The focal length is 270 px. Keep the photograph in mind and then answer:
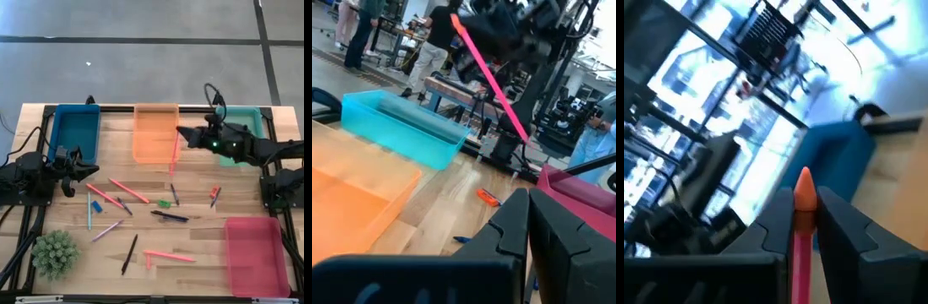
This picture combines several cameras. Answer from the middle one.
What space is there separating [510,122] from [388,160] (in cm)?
39.3

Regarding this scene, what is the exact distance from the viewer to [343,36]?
15.134 ft

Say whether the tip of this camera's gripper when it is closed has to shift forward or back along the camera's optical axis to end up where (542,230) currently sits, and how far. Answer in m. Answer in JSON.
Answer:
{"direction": "back", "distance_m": 0.029}

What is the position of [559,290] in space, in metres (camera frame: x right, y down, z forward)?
(0.024, 0.035, 0.065)

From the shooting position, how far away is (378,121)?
1.990ft

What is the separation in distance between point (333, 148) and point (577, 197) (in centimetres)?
59.8

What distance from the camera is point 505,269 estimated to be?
34 millimetres

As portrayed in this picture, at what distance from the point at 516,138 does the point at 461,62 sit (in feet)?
1.162

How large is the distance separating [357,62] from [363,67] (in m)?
0.280

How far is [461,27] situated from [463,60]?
9.8 cm

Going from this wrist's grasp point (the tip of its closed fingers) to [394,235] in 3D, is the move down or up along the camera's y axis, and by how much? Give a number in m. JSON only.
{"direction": "down", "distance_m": 0.091}

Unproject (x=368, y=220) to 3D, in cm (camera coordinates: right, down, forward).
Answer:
(-12.6, 9.3, 39.0)

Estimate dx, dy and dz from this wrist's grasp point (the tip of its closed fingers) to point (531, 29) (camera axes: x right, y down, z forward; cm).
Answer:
(6.7, -19.2, 26.9)

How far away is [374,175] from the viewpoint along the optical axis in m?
0.444

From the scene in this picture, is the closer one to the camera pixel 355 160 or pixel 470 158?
pixel 355 160

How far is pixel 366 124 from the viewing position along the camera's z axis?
61.6 centimetres

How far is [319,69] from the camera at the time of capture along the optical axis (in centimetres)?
402.8

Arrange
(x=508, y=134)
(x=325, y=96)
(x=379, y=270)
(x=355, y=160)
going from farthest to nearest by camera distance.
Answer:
(x=508, y=134) > (x=325, y=96) > (x=355, y=160) > (x=379, y=270)

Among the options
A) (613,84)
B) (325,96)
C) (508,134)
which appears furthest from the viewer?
(613,84)

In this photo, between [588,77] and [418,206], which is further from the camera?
[588,77]

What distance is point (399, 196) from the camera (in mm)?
356

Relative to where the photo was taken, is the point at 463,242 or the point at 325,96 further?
the point at 325,96

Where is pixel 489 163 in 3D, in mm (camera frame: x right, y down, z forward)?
(73, 32, 759)

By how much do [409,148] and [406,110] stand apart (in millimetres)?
212

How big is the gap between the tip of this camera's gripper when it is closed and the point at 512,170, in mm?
654

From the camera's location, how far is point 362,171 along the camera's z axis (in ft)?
1.463

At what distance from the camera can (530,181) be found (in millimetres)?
755
